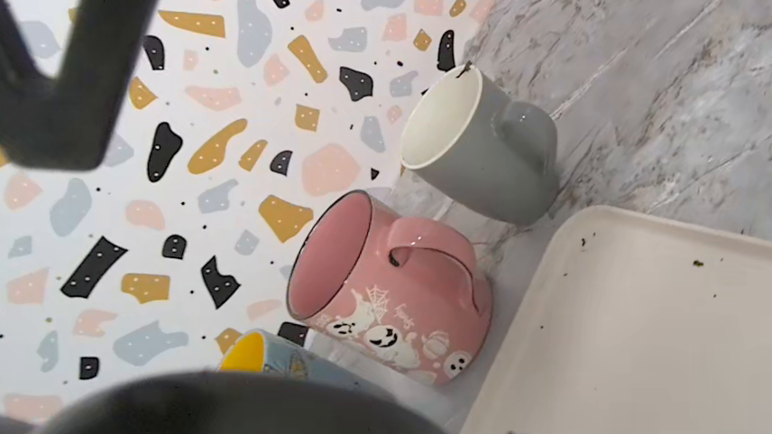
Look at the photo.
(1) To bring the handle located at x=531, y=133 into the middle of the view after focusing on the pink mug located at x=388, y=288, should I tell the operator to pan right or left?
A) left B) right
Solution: B)
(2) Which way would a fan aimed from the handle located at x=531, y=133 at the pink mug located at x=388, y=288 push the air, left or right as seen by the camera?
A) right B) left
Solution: B)
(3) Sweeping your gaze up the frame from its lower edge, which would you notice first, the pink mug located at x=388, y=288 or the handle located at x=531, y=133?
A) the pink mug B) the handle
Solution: A)
